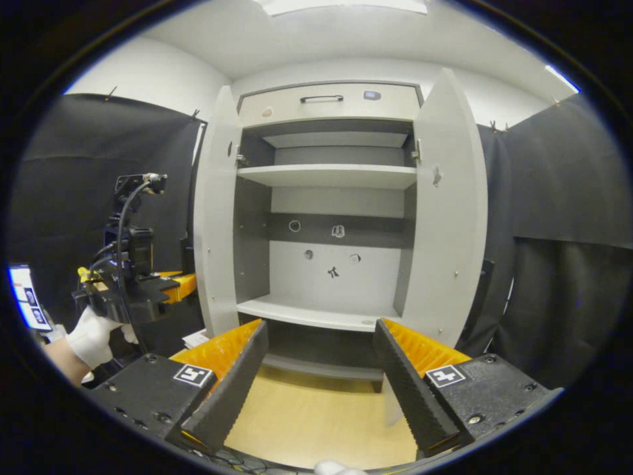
pixel (412, 355) distance to camera (cm): 8.7
top drawer (x, y): (328, 103)
pixel (467, 269) depth from viewpoint (cm): 16.9
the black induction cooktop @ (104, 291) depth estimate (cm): Black induction cooktop not found.
grey shoe cabinet pixel: (332, 198)
